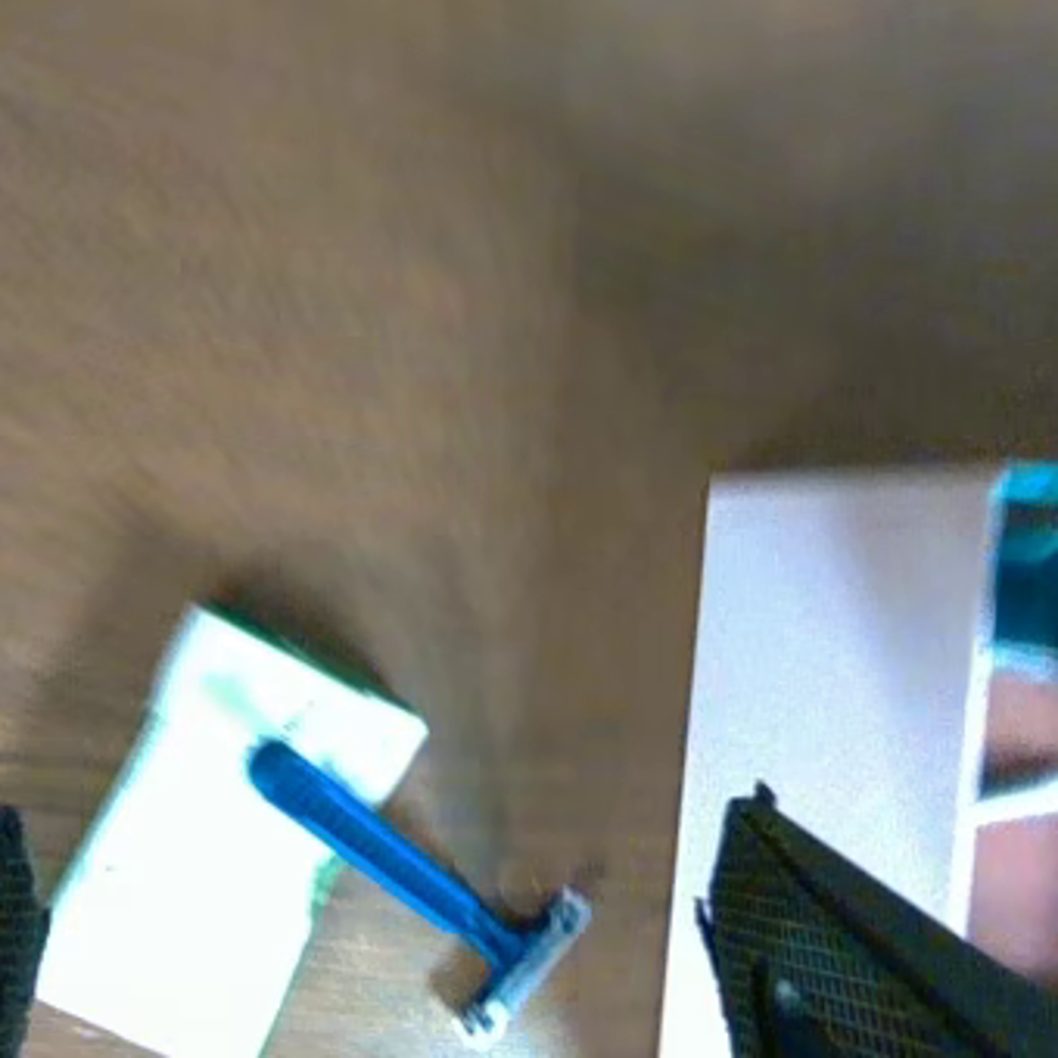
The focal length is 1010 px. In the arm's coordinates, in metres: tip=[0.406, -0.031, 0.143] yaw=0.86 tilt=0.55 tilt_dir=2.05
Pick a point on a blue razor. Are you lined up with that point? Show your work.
Blue razor: at (312, 798)
Spot straight below the gripper: (247, 688)
Offset right in the image ~ 0.012 m
Offset up in the image ~ -0.020 m
Image right, in the arm's axes = (cos(yaw), sin(yaw)) = (cos(0.86), sin(0.86)) = (0.652, 0.758)
Image up, in the arm's axes = (-sin(yaw), cos(yaw)) = (-0.758, 0.652)
Move = offset right * image right + offset up * image up = 0.012 * (0.652, 0.758) + (-0.020) * (-0.758, 0.652) = (0.023, -0.004) m
New position = tip + move = (0.406, -0.031) + (0.023, -0.004) = (0.429, -0.035) m
Length of the move = sqrt(0.023**2 + (-0.004)**2) = 0.023 m
Lined up (within 0.02 m)? 0.023 >= 0.02, so no
